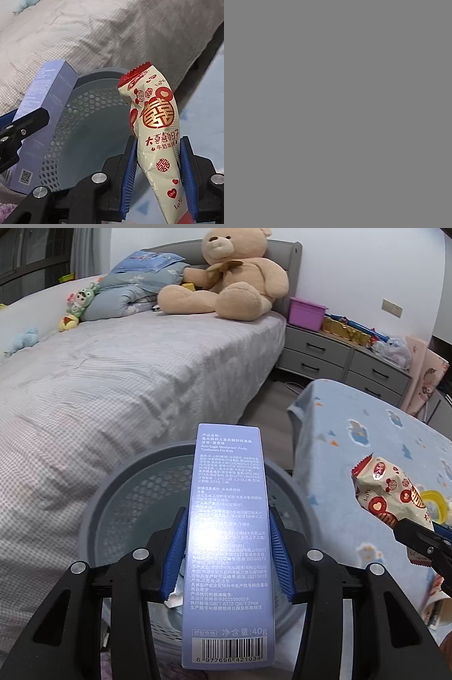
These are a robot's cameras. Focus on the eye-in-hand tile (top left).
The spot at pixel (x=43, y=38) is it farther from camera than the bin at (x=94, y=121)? Yes.
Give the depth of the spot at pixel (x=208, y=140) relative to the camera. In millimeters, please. 215 mm.
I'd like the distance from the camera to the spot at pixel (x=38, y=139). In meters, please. 0.185 m.
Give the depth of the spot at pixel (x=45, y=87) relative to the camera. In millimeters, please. 202 mm.
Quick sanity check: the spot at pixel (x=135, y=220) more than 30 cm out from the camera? No.
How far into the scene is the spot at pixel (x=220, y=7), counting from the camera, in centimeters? 70.2 cm.
